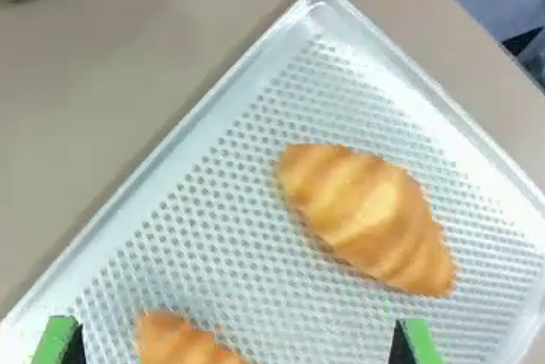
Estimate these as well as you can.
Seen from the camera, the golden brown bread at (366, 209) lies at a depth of 12.6 in.
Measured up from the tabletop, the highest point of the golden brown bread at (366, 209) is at 2.0 in.
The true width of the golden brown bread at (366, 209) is 2.6 in.
